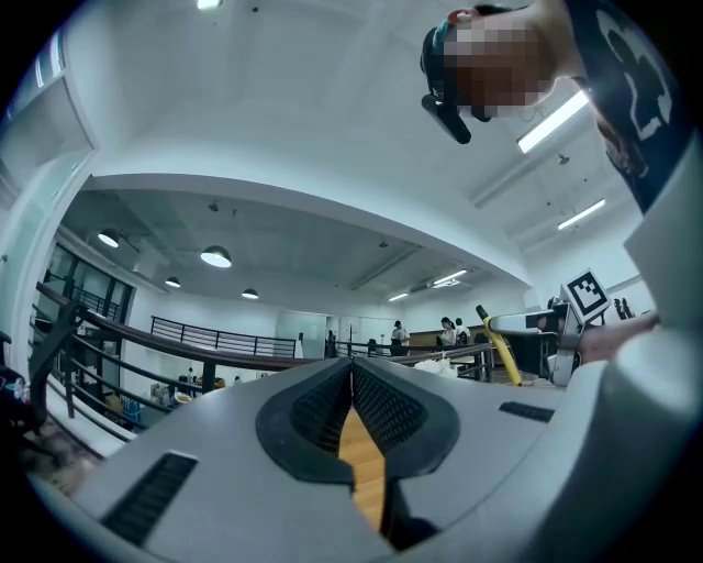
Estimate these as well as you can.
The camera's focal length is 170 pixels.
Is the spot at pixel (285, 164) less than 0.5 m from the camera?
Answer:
no
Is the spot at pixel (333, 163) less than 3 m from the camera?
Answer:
yes
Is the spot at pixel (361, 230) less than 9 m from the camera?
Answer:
yes
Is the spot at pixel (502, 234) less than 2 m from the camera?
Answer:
no
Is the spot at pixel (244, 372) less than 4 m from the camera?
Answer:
no
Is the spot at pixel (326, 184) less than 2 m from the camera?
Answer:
yes
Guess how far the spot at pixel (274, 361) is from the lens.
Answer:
0.82 m
